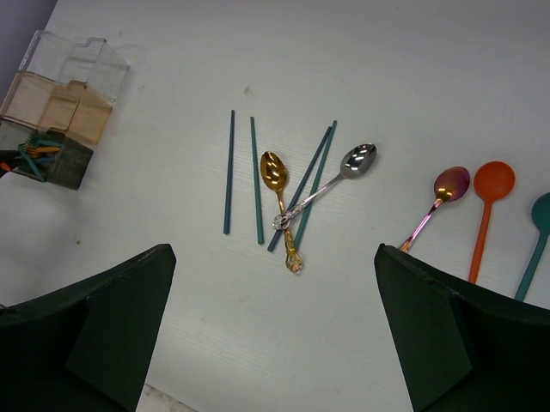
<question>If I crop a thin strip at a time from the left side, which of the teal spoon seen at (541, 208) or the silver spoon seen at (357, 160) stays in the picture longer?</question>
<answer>the teal spoon</answer>
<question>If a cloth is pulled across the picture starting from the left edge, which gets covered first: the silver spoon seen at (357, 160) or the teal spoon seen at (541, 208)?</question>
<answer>the silver spoon</answer>
